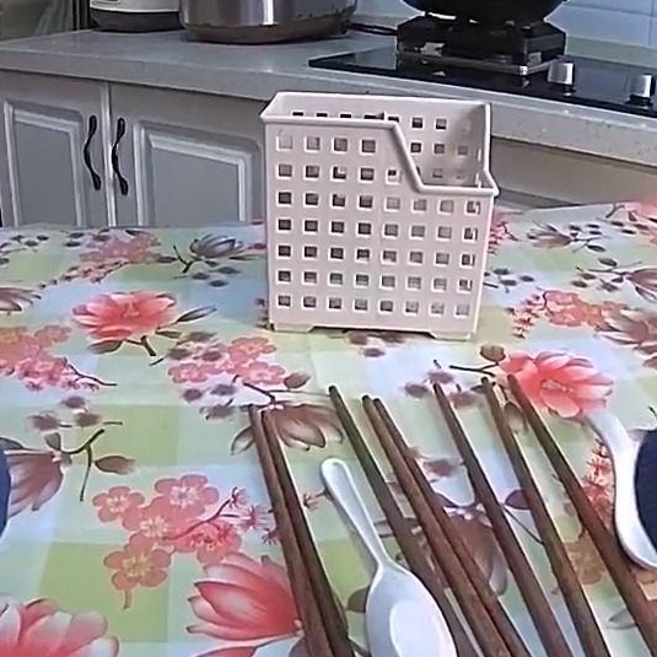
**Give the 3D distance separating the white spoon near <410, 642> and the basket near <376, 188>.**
Taking depth into account, the white spoon near <410, 642> and the basket near <376, 188> are 28.2cm apart.

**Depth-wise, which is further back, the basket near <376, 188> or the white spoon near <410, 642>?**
Of the basket near <376, 188> and the white spoon near <410, 642>, the more distant from the viewpoint is the basket.

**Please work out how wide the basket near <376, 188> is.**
Width-wise, the basket near <376, 188> comes in at 14.3cm.

